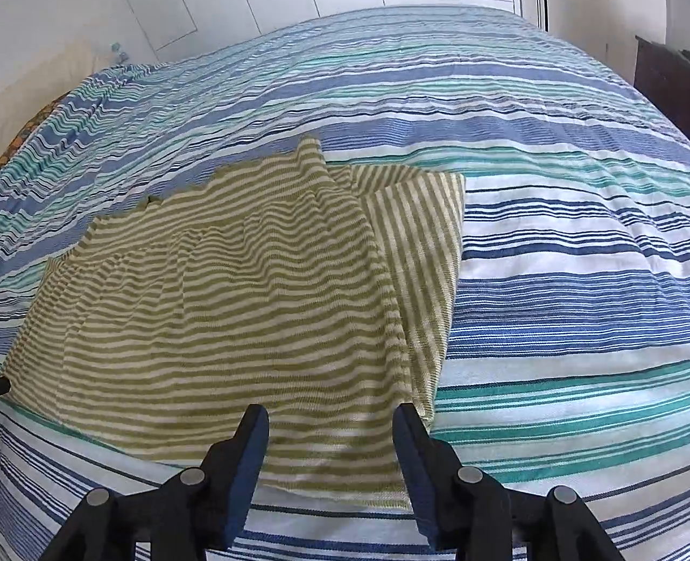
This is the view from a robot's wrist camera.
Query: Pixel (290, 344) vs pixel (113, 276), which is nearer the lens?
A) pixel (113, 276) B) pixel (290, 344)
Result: B
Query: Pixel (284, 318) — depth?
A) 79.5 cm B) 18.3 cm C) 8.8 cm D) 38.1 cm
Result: B
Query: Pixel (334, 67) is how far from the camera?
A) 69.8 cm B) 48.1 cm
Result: B
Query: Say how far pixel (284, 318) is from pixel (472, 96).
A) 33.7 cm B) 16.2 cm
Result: A
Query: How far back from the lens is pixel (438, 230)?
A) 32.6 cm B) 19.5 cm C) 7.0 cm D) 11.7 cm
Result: B
